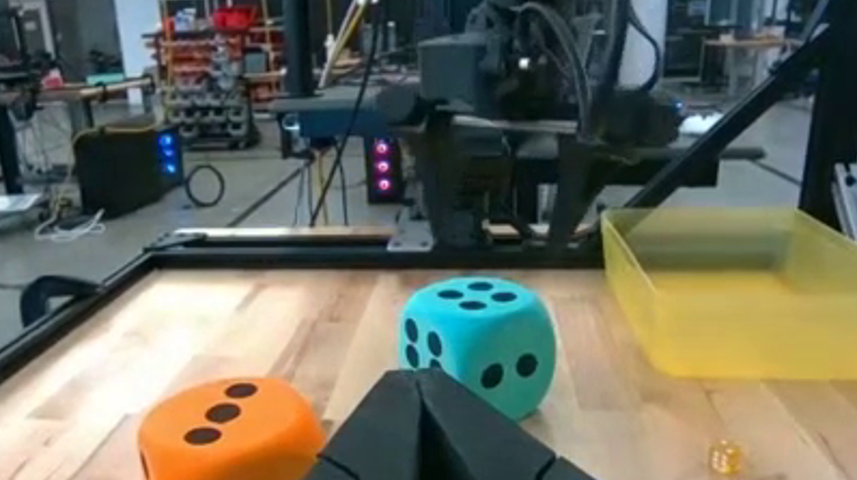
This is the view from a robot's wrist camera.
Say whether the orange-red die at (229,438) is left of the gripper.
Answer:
yes
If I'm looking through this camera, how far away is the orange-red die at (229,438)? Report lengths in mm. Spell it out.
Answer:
three hundred eighteen millimetres
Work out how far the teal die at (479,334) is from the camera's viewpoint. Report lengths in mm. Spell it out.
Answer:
four hundred thirty-one millimetres
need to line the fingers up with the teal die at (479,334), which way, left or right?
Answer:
right
